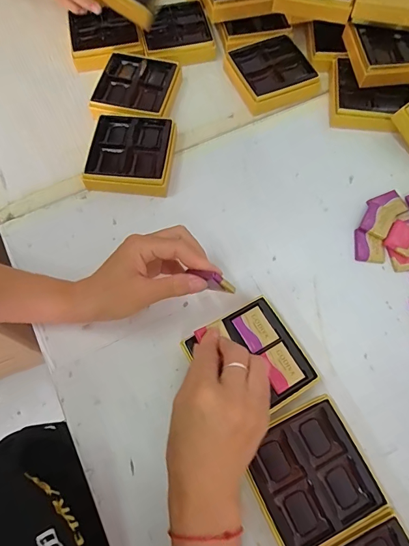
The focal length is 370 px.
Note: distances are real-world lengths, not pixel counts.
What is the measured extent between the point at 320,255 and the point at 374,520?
0.252m

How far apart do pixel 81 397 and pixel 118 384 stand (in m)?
0.036

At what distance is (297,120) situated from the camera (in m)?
0.500

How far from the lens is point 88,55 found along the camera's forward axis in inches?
20.54

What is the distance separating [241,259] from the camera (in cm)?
42.5

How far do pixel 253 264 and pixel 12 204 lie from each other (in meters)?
0.296

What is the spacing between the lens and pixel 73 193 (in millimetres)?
456

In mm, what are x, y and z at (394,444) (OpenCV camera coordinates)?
(179, 161, 351)

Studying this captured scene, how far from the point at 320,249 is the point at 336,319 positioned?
8.3cm

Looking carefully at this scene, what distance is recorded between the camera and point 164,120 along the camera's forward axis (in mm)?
469

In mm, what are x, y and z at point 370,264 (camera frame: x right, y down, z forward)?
(187, -9, 421)

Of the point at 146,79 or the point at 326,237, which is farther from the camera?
the point at 146,79

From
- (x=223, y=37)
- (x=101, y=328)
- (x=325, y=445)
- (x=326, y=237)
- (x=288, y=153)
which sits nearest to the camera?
(x=325, y=445)

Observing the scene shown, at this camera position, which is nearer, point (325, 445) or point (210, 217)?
point (325, 445)

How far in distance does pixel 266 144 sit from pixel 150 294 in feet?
0.895

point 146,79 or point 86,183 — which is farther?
point 146,79

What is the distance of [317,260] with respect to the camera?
0.424m

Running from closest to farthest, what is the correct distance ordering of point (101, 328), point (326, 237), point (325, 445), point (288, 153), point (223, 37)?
point (325, 445) < point (101, 328) < point (326, 237) < point (288, 153) < point (223, 37)

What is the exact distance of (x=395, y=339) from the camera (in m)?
0.388

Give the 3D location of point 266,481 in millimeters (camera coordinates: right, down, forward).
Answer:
(53, 177, 318)

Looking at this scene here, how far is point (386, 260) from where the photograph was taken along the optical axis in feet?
1.386

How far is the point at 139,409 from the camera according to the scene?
0.365 meters

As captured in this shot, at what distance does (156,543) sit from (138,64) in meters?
0.546
